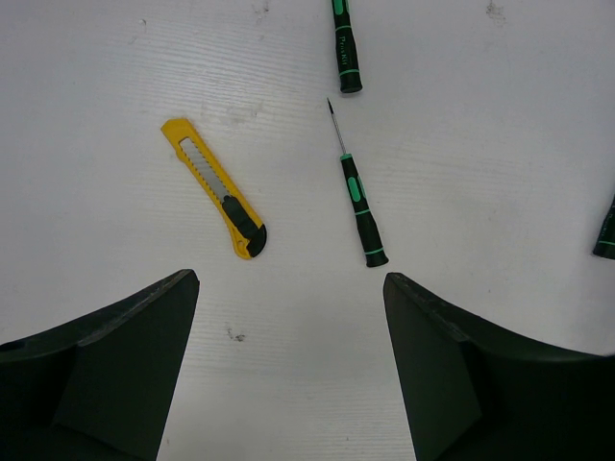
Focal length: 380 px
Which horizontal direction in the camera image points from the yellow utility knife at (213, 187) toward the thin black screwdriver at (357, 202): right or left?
Right
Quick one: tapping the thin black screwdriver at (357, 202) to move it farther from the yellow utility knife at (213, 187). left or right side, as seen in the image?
Left
